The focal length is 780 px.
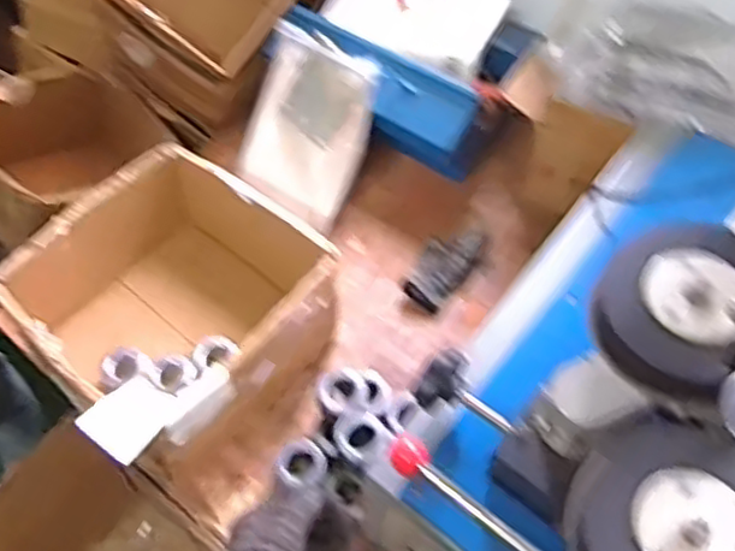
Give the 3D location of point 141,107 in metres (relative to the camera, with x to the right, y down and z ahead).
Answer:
(-0.423, -0.313, 1.405)

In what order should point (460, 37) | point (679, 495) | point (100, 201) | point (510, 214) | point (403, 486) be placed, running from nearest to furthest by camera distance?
point (679, 495) → point (403, 486) → point (100, 201) → point (460, 37) → point (510, 214)

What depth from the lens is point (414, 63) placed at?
1071 millimetres

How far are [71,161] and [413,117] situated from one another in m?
0.704

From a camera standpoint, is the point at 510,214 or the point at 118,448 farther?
the point at 510,214

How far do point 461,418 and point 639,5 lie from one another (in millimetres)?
565

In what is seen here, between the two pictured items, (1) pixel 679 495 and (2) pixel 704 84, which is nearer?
(1) pixel 679 495

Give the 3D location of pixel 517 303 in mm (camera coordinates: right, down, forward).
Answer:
(163, 30, 882)

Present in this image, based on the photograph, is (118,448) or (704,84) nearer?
(118,448)

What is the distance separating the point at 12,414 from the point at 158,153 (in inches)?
21.94

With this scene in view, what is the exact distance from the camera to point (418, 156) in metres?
1.208

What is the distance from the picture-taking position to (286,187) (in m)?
1.184

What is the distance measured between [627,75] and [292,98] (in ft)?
1.507

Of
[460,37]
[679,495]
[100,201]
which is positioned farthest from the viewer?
[460,37]

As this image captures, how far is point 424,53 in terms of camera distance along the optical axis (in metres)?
1.131

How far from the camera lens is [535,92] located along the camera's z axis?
3.564 ft

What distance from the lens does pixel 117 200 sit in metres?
1.018

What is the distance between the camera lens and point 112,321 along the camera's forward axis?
3.601 ft

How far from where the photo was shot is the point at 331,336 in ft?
3.492

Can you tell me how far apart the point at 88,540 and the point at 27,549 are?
0.099 meters

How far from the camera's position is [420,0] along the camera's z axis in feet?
3.819

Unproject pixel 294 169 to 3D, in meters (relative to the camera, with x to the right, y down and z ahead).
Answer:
(-0.113, -0.163, 1.175)

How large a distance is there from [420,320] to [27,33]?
1.180 metres
